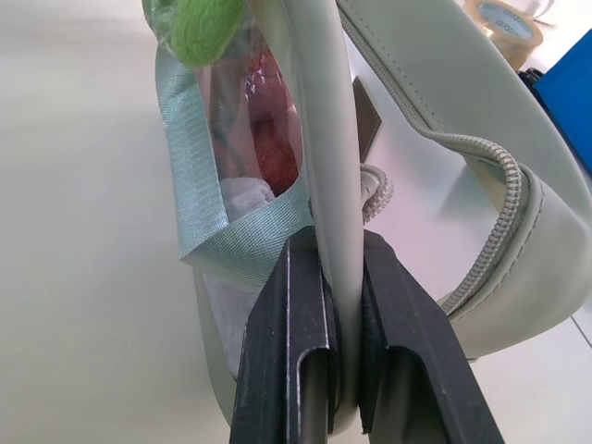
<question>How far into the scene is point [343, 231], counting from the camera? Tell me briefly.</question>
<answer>0.067 metres from the camera.</answer>
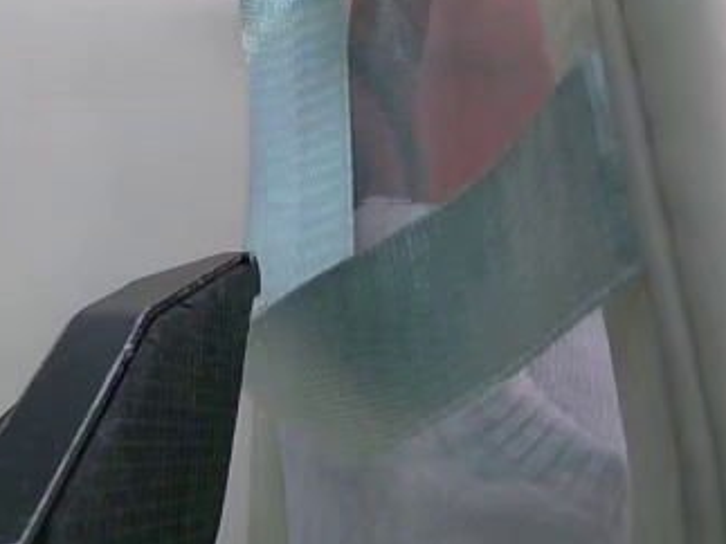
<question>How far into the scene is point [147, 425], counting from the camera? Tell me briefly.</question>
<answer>0.072 metres from the camera.</answer>
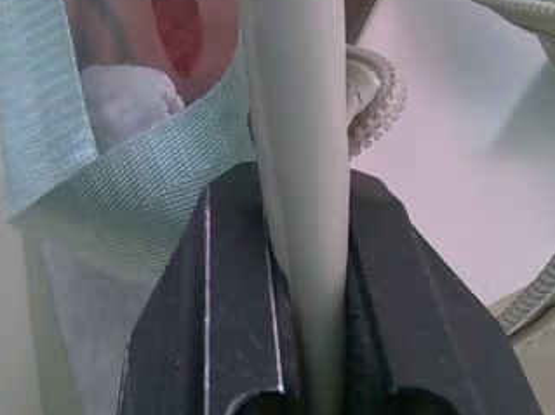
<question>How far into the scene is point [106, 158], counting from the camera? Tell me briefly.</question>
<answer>0.107 metres from the camera.</answer>
